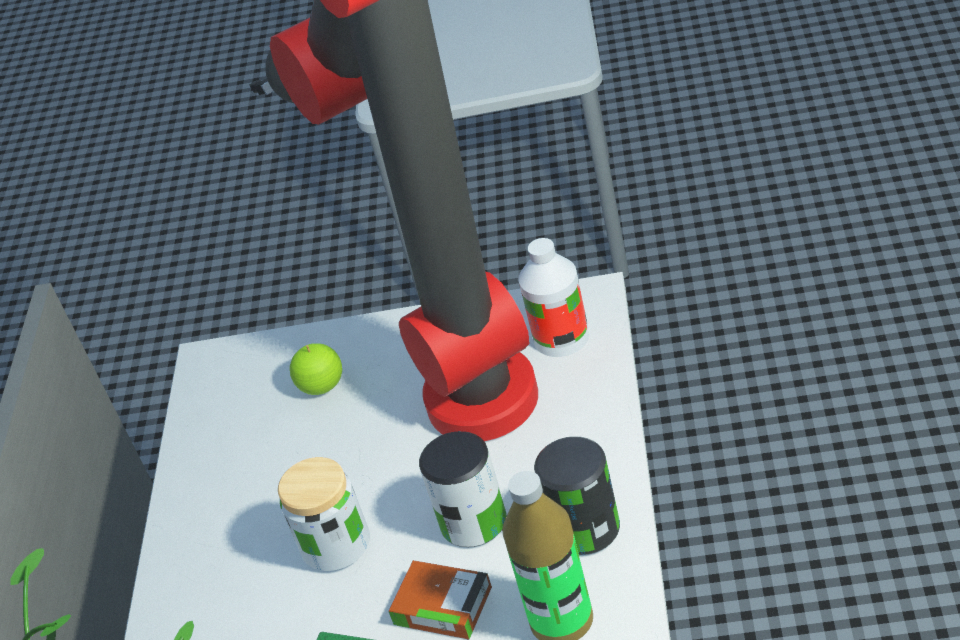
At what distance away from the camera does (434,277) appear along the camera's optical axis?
5.403ft

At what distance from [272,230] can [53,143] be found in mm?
766

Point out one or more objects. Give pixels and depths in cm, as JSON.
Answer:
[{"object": "bottle", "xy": [553, 301], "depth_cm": 180.9}]

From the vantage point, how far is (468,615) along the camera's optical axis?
5.193 ft

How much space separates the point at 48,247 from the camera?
347.0 centimetres

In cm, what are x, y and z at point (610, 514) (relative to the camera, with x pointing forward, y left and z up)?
(161.9, -13.4, -20.0)

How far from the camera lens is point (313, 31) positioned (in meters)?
1.541

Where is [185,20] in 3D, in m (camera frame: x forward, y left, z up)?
(4.100, 0.768, 0.781)

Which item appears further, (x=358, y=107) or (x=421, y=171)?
(x=358, y=107)

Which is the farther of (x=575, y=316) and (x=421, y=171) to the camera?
(x=575, y=316)

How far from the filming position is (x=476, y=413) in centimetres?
177.7

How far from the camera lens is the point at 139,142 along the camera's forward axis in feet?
12.174

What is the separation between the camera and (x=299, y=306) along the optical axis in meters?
3.144

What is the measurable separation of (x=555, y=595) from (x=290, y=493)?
0.313 m

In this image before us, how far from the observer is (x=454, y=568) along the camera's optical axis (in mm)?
1631

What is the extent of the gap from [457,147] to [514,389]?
0.348 metres

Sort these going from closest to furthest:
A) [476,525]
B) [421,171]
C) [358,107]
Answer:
[421,171], [476,525], [358,107]

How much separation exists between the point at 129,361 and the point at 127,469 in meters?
1.022
